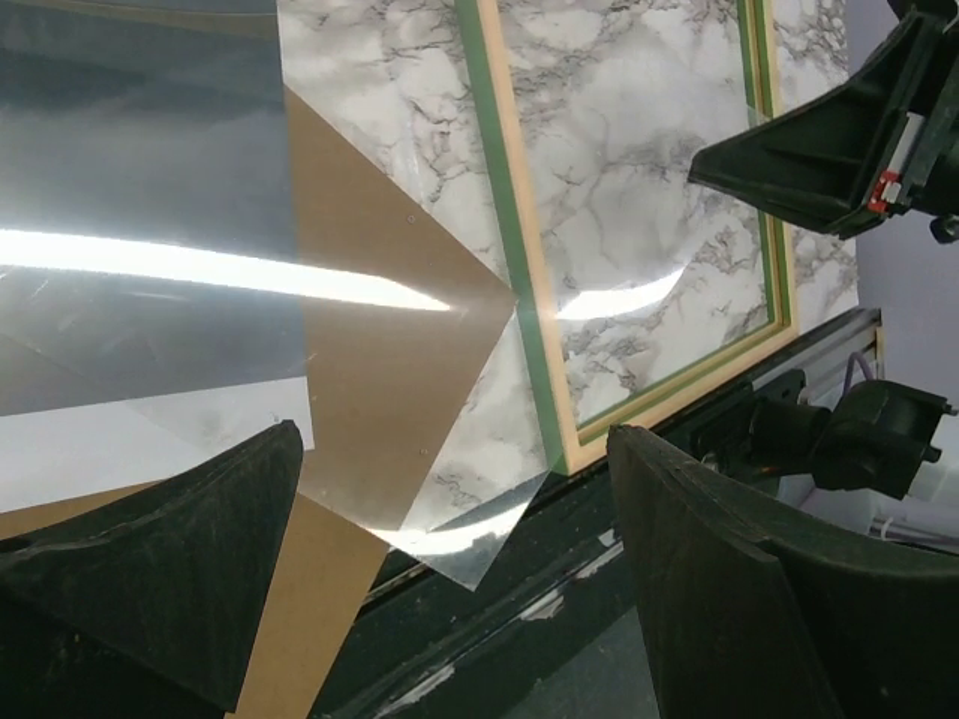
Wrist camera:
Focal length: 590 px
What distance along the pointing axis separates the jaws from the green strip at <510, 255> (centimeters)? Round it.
approx. 21 cm
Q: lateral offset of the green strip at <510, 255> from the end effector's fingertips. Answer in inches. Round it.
right 1 in
